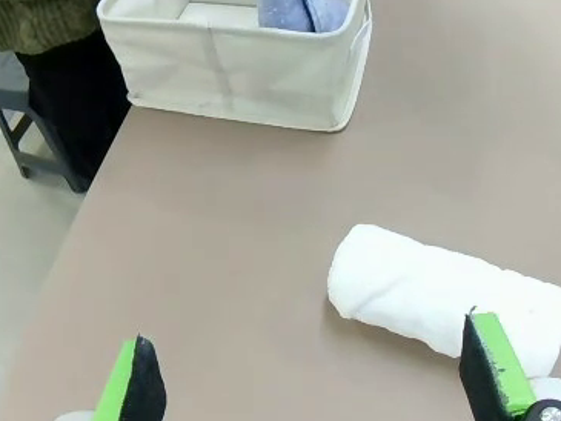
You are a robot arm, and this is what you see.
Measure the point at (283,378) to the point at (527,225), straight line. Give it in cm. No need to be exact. 29 centimetres
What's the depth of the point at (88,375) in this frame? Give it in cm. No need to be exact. 49 centimetres
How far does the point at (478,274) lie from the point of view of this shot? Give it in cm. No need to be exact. 45 centimetres
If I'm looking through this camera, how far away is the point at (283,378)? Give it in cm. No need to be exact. 48 centimetres
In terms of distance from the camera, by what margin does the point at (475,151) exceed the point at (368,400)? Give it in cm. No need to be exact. 13 centimetres
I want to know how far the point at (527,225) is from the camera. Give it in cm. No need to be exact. 54 centimetres
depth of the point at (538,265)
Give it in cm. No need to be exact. 52 centimetres
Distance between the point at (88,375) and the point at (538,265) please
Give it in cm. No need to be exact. 45 centimetres
